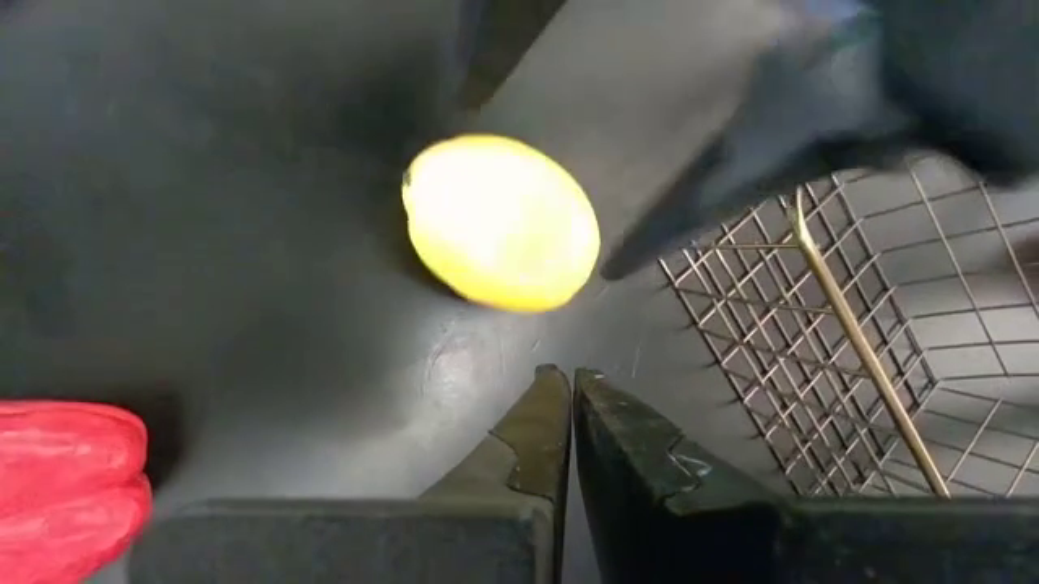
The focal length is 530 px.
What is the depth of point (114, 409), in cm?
17.6
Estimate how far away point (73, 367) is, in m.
0.19
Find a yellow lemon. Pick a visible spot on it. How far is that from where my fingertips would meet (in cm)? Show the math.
Where the fingertips would meet: at (573, 389), depth ≈ 11.0 cm
Yellow lemon: at (504, 227), depth ≈ 19.6 cm
Forward = object depth − fingertip depth = 19.6 − 11.0 = 8.6 cm
Right of the fingertips ≈ -1.8 cm
Down from the fingertips ≈ -4.5 cm
Distance = √(forward² + right² + down²) = √(8.6² + (-1.8)² + (-4.5)²) = 9.9 cm
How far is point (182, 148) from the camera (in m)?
0.20
